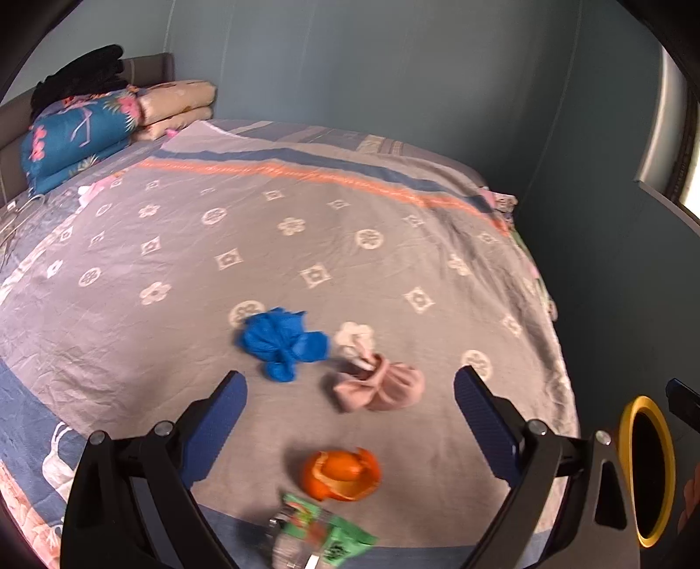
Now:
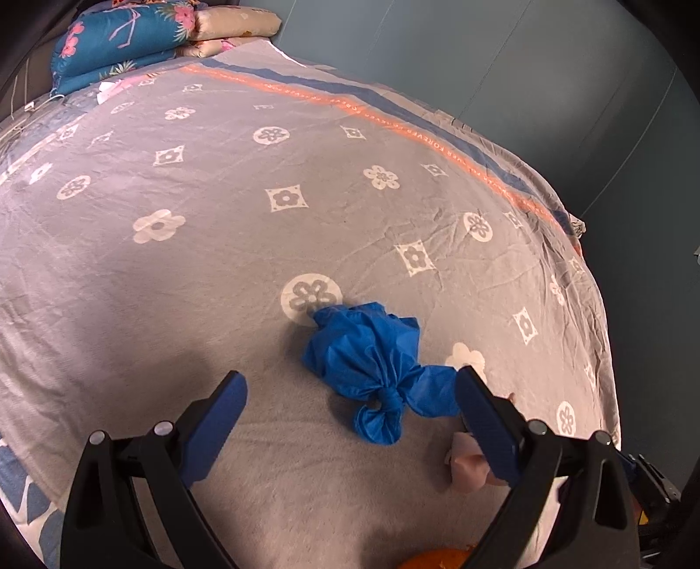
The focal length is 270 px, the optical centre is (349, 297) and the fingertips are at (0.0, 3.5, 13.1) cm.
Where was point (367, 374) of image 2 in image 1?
[269, 342]
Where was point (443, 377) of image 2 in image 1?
[313, 338]
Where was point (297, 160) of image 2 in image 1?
[233, 230]
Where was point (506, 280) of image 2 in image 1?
[397, 270]
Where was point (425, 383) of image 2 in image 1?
[304, 343]
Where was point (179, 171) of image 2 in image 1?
[159, 255]
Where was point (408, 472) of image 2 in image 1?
[307, 398]
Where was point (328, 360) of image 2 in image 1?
[247, 339]
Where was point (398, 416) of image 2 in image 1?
[291, 364]
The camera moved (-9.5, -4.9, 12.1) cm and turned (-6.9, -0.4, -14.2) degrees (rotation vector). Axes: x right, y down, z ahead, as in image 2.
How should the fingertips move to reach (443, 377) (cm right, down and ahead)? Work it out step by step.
In image 1: (313, 338)
Lens distortion: small
Corrected for the turn = (313, 338) rotated by (6.9, 0.4, 14.2) degrees = (310, 296)
Disparity in x = 310 - 443 = -133 px
Pixels from centre = 310 - 349 = -39 px
Depth = (focal length · move right - pixels from centre · move ahead) / disparity = (270 · (-9.5) - (-39) · 12.1) / (-133) = (-2565 - (-471.9)) / (-133) = -2093.1 / (-133) = 15.7 cm
Right of the camera ≈ 5.9 cm
Down from the camera ≈ 5.0 cm
Offset = (right, down, depth) - fingertips = (5.9, 5.0, 15.7) - (0.0, 3.5, 13.1) = (5.9, 1.5, 2.6) cm
Between the fingers? no
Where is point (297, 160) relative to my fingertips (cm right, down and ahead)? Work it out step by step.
In image 1: (233, 230)
Lens distortion: too large to triangulate
Estimated depth ≈ 27.7 cm
Right of the camera ≈ -6.0 cm
Down from the camera ≈ -15.8 cm
Offset = (right, down, depth) - fingertips = (-6.0, -15.8, 27.7) - (0.0, 3.5, 13.1) = (-6.0, -19.3, 14.6) cm
Between the fingers? no
